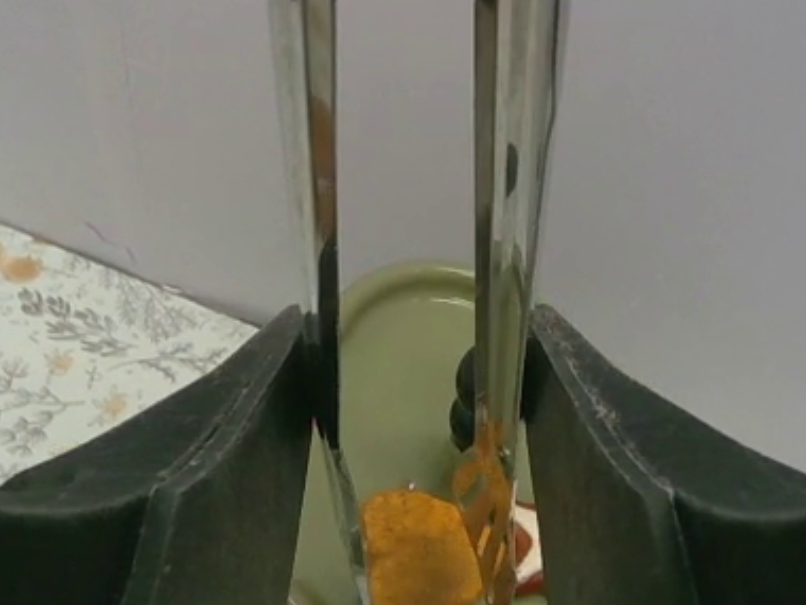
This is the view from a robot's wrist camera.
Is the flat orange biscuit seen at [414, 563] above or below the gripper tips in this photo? Below.
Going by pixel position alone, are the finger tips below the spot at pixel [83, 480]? No.
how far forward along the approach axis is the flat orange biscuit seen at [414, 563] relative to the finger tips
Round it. 0.01 metres.
